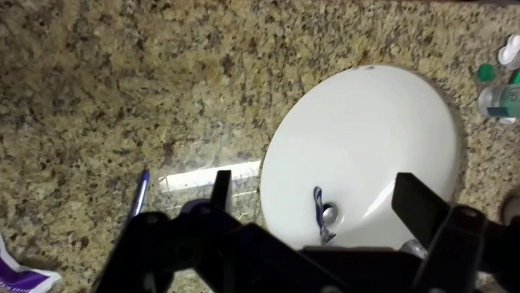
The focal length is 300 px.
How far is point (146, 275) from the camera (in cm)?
8.2
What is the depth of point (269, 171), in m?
0.413
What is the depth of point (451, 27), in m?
0.497
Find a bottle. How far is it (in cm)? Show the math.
Location: (499, 98)
Edges: (499, 85), (499, 116)
Apparent size = 116 − 85 = 31 px
Physical size ≈ 5.8 cm
Distance = focal length × physical size ÷ apparent size = 300 × 5.8 ÷ 31 = 56.1 cm
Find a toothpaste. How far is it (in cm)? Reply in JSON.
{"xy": [22, 279], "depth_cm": 31.2}
